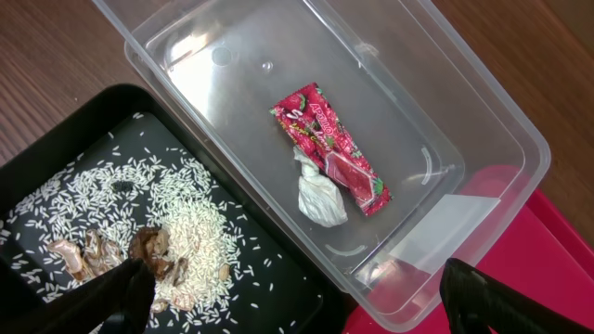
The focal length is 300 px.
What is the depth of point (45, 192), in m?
0.250
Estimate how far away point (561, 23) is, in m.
0.377
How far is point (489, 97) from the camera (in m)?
0.232
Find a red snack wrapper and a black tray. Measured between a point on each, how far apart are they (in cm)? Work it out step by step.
Red snack wrapper: pixel (303, 112), depth ≈ 28.1 cm
Black tray: pixel (303, 301), depth ≈ 27.7 cm
Gap across the image ≈ 17.4 cm
Depth gap = 28.1 - 27.7 = 0.4 cm
Total distance = sqrt(gap across the image^2 + depth gap^2) = sqrt(17.4^2 + 0.4^2) = 17.4 cm
